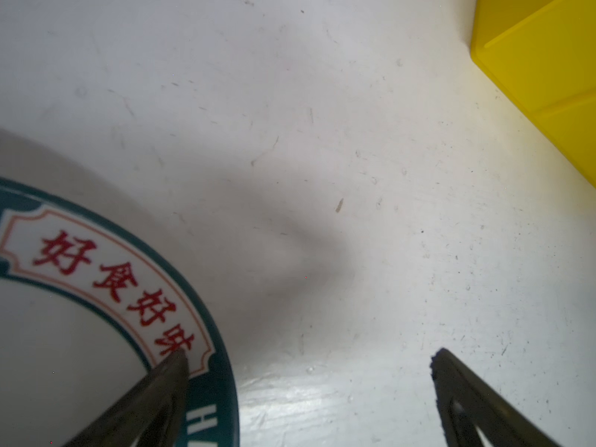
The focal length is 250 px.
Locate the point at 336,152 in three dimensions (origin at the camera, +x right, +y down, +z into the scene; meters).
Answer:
(0.022, -0.037, 0.139)

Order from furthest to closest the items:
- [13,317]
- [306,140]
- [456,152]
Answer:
[456,152]
[306,140]
[13,317]

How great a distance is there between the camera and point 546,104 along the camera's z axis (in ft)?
0.70

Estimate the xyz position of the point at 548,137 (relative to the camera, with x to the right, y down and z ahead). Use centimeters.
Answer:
(26.3, -8.5, 25.1)

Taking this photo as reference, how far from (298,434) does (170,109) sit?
0.487 feet

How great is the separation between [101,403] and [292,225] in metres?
0.09

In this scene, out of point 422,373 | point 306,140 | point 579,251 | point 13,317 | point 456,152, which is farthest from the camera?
point 579,251

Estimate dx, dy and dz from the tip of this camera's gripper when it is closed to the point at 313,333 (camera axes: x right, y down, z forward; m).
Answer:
(0.005, 0.003, 0.033)

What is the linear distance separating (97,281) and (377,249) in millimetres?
130

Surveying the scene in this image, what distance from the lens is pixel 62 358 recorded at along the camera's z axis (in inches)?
3.49

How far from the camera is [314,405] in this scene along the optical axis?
127 millimetres

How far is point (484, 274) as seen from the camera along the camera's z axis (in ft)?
0.63

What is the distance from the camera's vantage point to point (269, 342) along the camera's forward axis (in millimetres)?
118

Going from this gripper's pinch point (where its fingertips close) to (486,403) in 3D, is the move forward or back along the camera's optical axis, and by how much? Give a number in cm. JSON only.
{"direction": "back", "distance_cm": 2.8}

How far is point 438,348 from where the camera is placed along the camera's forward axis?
16.6cm

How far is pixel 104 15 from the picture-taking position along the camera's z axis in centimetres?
9.7

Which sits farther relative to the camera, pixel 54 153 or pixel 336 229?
pixel 336 229

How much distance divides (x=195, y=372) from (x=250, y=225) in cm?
5.9

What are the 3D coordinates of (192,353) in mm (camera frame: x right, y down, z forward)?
(-41, 47, 101)

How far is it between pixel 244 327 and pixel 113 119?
9.3 cm

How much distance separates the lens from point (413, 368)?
15.5 centimetres

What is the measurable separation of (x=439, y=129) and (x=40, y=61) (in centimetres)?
21.2

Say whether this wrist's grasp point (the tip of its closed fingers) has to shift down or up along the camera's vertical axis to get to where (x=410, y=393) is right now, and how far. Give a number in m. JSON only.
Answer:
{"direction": "down", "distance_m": 0.048}

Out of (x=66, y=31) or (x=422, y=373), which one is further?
(x=422, y=373)

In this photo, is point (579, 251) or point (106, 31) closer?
point (106, 31)

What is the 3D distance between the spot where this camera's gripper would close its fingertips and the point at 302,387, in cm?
3.9

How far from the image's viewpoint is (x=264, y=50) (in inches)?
4.89
